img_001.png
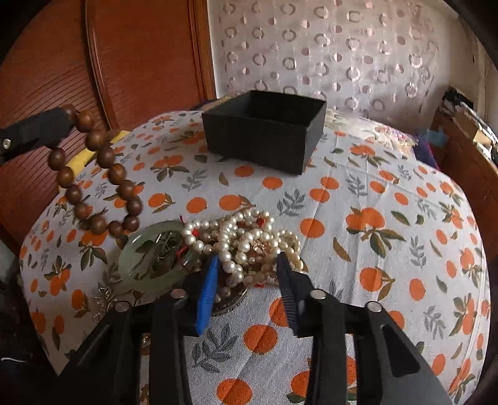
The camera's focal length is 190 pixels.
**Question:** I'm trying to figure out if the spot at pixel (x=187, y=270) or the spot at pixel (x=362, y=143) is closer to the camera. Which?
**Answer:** The closer one is the spot at pixel (x=187, y=270).

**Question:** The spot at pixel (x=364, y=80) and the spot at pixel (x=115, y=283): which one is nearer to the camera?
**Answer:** The spot at pixel (x=115, y=283) is closer.

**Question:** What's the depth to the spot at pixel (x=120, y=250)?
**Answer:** It's about 150 millimeters away.

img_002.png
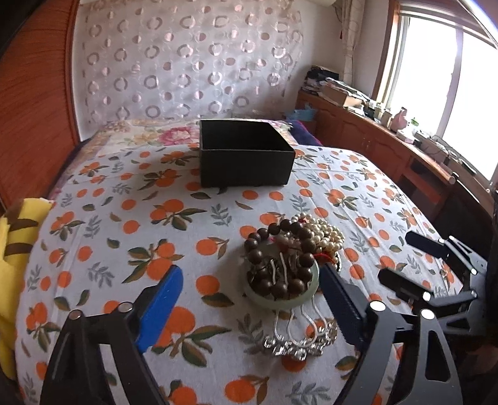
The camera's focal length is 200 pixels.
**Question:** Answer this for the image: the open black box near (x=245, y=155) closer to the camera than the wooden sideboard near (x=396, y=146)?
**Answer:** Yes

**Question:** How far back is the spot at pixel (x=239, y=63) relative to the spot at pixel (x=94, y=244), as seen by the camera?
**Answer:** Roughly 1479 millimeters.

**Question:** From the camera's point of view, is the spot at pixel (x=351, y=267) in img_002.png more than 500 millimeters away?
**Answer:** No

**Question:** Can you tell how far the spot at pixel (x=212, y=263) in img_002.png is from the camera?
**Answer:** It's roughly 180 millimeters from the lens.

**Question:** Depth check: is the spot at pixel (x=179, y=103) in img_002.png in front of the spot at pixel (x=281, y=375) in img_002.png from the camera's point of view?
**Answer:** No

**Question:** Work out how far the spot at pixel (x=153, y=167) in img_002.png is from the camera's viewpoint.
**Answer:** The depth is 291 millimeters.

